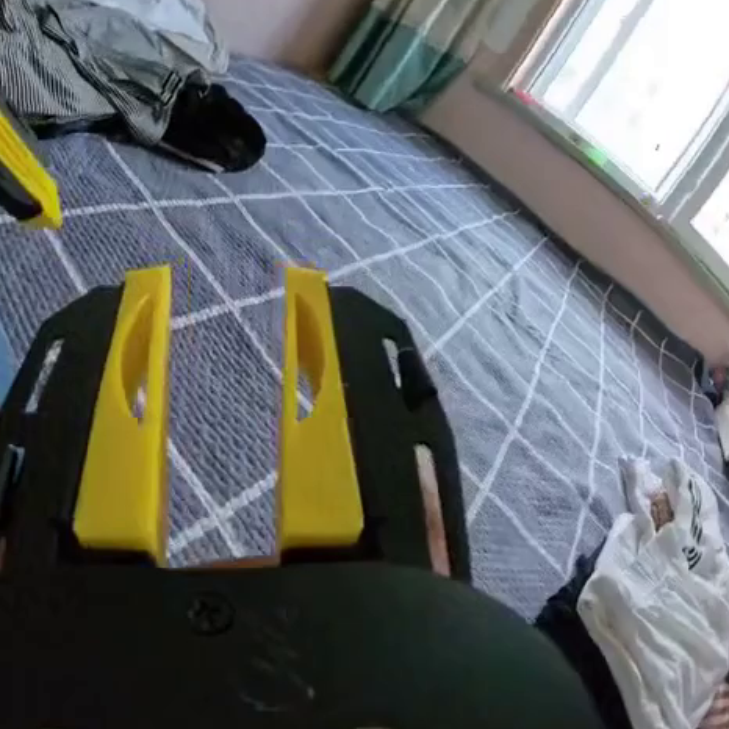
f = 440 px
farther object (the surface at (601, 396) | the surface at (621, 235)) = surface at (621, 235)
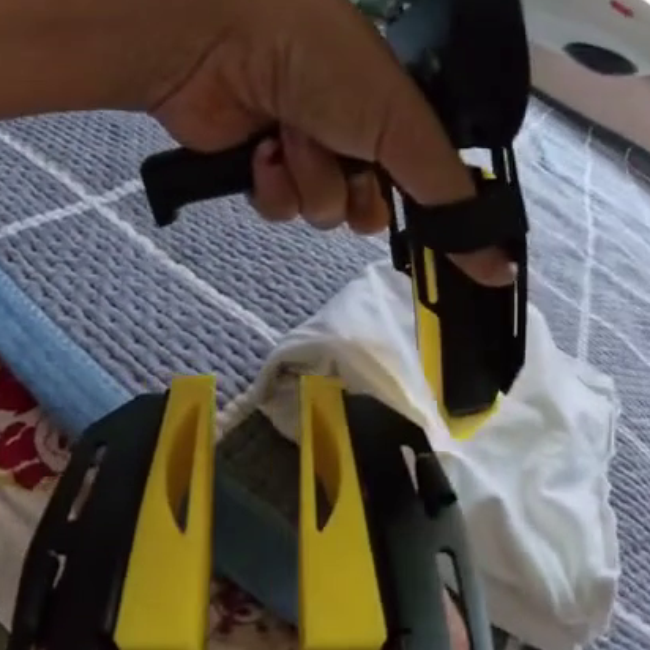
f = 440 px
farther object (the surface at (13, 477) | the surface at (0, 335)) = surface at (0, 335)
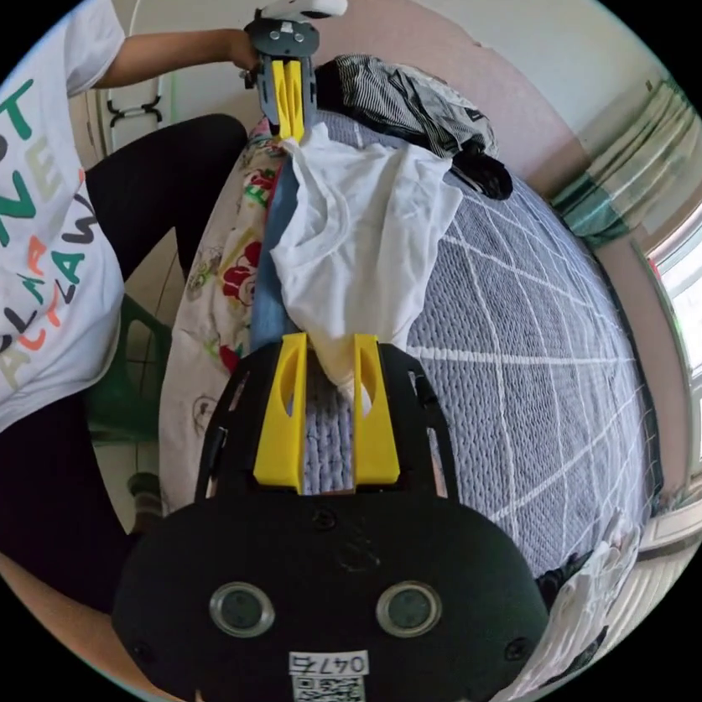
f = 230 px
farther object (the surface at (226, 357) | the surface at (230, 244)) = surface at (230, 244)
